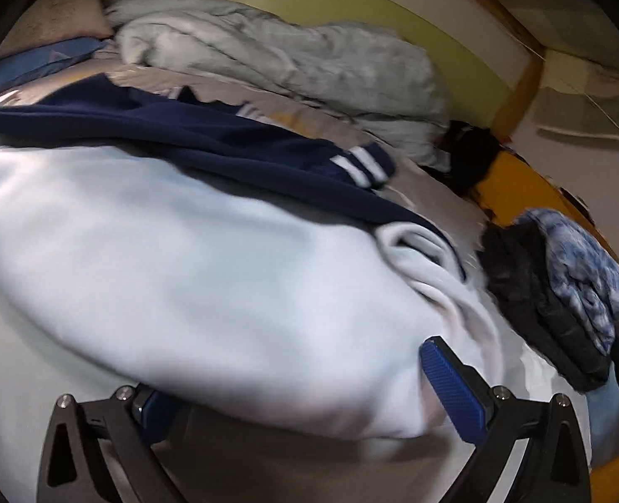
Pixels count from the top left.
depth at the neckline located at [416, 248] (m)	0.136
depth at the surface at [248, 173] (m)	0.149
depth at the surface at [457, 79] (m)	0.784
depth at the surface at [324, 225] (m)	0.151
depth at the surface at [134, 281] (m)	0.081
